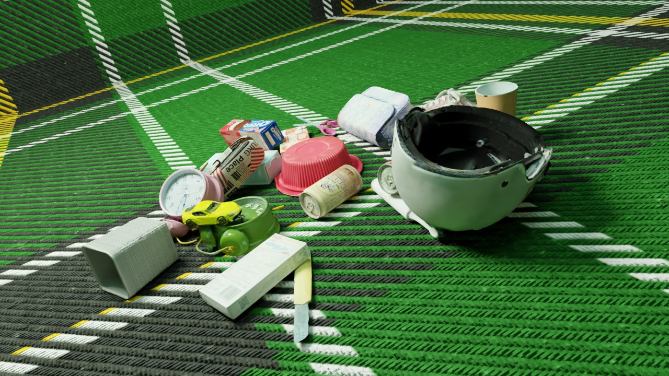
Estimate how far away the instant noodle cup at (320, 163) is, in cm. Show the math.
Edge pixels: (277, 189), (357, 157)
Real span ~ 18.3 cm
Span in the image = sqrt((357 - 277)**2 + (189 - 157)**2) = 86 px
Focal length ~ 480 px
Distance = focal length * real span / span in the image = 480 * 18.3 / 86 = 102.1 cm
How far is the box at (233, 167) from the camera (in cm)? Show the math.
Edge pixels: (217, 180), (259, 145)
Real span ~ 11.3 cm
Span in the image = sqrt((259 - 217)**2 + (180 - 145)**2) = 55 px
Distance = focal length * real span / span in the image = 480 * 11.3 / 55 = 98.6 cm
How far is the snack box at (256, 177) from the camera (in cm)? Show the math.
Edge pixels: (201, 167), (281, 162)
Real span ~ 18.1 cm
Span in the image = sqrt((281 - 201)**2 + (167 - 162)**2) = 80 px
Distance = focal length * real span / span in the image = 480 * 18.1 / 80 = 108.6 cm
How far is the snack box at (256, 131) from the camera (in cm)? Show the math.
Edge pixels: (220, 133), (283, 135)
Real span ~ 15.9 cm
Span in the image = sqrt((283 - 220)**2 + (135 - 133)**2) = 63 px
Distance = focal length * real span / span in the image = 480 * 15.9 / 63 = 121.1 cm
